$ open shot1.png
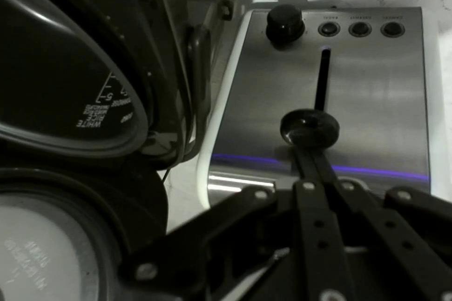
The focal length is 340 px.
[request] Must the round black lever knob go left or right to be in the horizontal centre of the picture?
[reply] left
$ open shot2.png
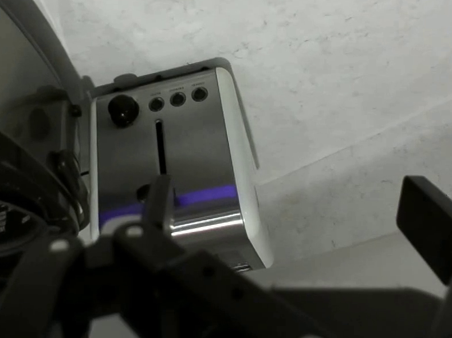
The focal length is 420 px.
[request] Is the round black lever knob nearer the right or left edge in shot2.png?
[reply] left
